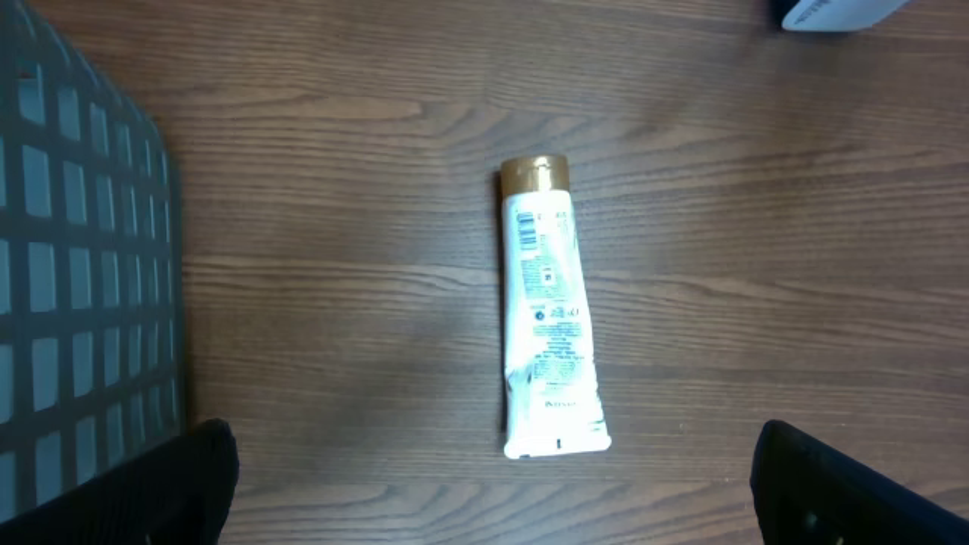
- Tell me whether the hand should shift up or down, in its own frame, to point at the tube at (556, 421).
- Down
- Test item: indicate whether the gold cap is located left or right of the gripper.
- Right
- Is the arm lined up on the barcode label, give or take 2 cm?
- No
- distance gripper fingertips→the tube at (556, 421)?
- 25.9 cm
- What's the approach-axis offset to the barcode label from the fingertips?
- 24.2 cm
